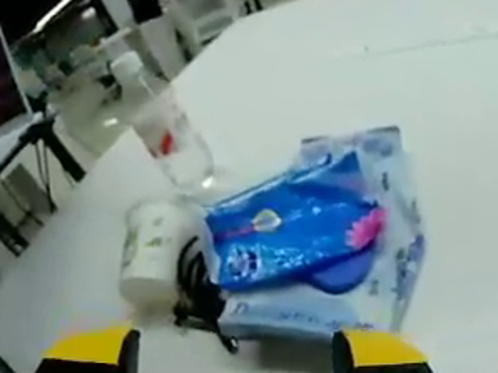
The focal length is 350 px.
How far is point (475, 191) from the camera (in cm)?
23.5
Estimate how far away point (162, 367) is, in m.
0.246
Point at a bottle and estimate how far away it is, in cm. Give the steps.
Location: (161, 122)
Edges: (119, 56), (202, 188)
Span in the image = √((202 − 119)² + (188 − 56)²) = 156 px
Actual span ≈ 17.7 cm
Depth = focal length × actual span ÷ span in the image = 350 × 17.7 ÷ 156 = 39.7 cm
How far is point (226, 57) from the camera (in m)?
0.853
